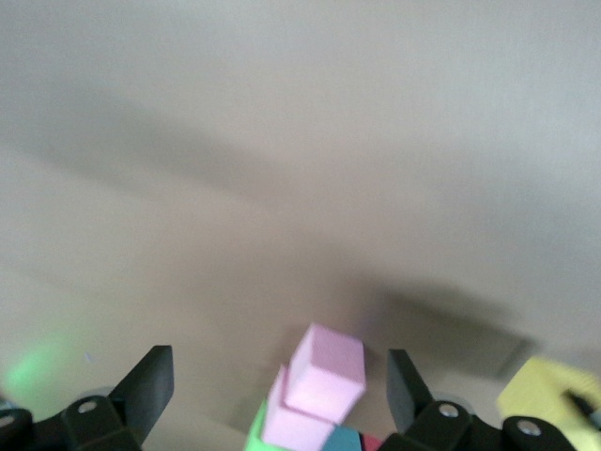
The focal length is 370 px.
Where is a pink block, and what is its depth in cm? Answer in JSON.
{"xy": [326, 384], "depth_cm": 35.0}
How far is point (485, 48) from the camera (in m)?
0.268
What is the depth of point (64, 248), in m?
0.378
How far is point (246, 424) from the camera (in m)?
0.471
